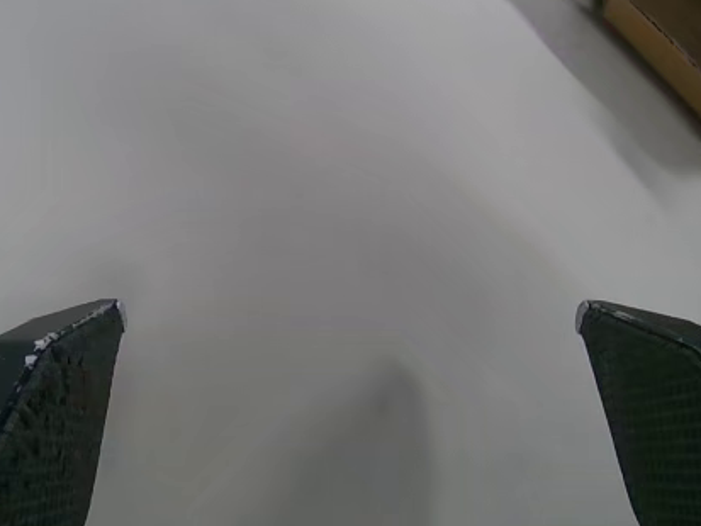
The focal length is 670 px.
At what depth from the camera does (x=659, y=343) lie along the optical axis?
0.080 metres

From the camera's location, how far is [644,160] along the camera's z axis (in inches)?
7.03

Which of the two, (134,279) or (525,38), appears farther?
(525,38)

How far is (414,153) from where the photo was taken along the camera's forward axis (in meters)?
0.150

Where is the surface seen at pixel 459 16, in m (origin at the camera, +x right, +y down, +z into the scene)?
(0.029, -0.067, 0.185)

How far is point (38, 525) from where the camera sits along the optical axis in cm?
6.5

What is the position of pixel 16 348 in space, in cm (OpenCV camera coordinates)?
(-3.6, 0.9, 6.9)

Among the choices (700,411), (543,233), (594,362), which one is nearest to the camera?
(700,411)

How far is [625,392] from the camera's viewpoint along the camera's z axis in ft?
0.298

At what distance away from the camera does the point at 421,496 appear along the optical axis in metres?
0.111

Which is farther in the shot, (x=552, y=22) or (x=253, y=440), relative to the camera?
(x=552, y=22)

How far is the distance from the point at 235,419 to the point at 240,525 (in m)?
0.016

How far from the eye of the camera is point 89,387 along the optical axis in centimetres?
8.2

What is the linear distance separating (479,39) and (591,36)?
0.040m

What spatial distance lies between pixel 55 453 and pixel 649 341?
2.74 inches

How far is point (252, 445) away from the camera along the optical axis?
0.106 metres

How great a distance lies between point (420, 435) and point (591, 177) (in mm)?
86

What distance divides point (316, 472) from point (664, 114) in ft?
0.481

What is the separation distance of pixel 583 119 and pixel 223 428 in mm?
128

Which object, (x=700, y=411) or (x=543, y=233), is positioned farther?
(x=543, y=233)

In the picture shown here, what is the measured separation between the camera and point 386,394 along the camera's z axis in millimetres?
118

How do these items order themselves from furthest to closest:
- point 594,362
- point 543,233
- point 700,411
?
point 543,233, point 594,362, point 700,411

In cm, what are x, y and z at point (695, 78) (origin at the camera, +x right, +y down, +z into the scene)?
(9.3, -5.0, 18.9)
